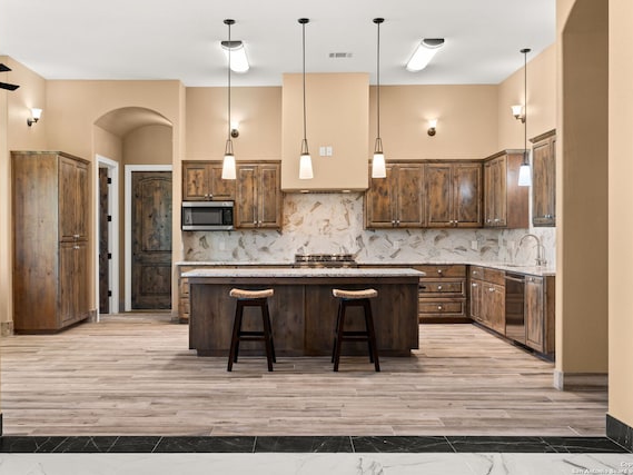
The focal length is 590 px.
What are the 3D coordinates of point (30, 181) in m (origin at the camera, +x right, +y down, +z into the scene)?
(-3.35, -0.65, 6.91)

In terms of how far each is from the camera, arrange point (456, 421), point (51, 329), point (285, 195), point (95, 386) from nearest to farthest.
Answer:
1. point (456, 421)
2. point (95, 386)
3. point (51, 329)
4. point (285, 195)

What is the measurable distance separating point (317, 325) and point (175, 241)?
10.3 ft

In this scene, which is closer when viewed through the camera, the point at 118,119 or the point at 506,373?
the point at 506,373

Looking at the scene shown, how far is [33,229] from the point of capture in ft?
22.7

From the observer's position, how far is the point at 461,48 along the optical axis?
6.75 metres

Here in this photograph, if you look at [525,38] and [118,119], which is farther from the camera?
[118,119]

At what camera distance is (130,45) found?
6.60 m

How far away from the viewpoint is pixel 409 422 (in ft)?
12.3

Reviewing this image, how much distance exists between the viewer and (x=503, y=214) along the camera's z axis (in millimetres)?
7254

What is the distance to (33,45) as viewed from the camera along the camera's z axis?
6.56 metres

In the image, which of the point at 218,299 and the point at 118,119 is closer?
the point at 218,299

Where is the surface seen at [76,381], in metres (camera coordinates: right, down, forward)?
(-1.96, 1.17, 4.81)

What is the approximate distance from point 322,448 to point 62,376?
274 centimetres

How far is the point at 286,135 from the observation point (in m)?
7.77

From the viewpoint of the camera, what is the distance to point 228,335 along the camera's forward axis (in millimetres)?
5688

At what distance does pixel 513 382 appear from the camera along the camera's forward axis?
4.80 meters

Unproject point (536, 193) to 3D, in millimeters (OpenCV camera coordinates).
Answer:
(2371, -479, 6388)

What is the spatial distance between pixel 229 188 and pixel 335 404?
4.57 m

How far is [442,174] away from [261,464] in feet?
19.1

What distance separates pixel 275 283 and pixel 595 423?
2.95 m

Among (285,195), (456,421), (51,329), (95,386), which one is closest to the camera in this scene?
(456,421)

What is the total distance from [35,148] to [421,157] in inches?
204
